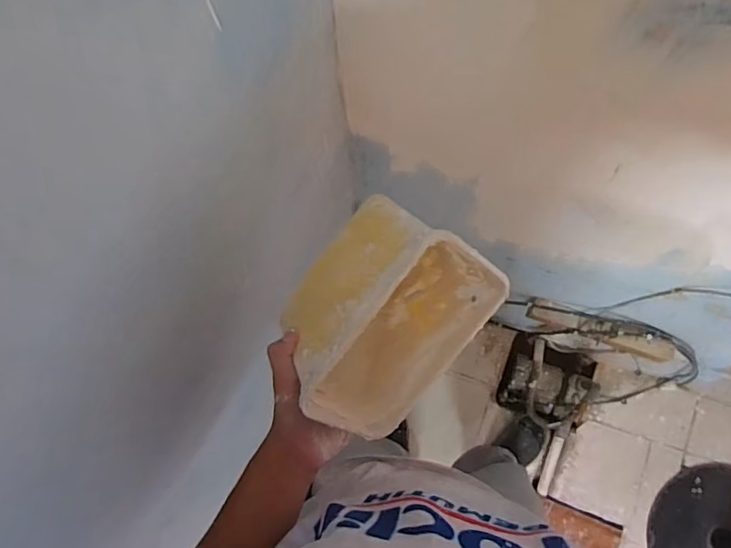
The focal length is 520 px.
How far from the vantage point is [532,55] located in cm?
53.3

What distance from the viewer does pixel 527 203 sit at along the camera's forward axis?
83.2 centimetres

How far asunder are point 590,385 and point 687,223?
0.866 m

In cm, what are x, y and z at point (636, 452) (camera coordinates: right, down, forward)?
(83.3, 55.2, 151.5)

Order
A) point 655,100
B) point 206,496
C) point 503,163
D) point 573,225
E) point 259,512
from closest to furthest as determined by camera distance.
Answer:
point 259,512
point 655,100
point 206,496
point 503,163
point 573,225

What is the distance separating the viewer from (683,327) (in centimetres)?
126.5

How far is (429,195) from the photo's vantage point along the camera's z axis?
894mm

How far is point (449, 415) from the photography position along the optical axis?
60.23 inches

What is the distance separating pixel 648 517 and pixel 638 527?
45 mm

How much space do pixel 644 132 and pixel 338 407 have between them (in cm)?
44.8

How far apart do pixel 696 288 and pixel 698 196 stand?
344mm

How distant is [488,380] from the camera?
1568 millimetres

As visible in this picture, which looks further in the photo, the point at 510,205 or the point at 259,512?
the point at 510,205

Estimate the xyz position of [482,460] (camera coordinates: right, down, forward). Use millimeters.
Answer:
(305, 489, 1297)

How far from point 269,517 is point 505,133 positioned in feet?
1.754

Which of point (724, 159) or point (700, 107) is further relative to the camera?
point (724, 159)

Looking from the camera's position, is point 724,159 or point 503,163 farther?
point 503,163

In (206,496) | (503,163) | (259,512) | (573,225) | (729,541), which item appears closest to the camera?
(259,512)

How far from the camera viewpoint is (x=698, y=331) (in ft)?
4.091

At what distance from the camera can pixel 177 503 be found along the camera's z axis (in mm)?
546

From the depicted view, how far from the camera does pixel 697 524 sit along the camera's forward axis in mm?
1492

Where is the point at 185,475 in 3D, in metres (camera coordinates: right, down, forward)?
(-0.196, 0.222, 0.553)

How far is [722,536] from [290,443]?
5.244ft
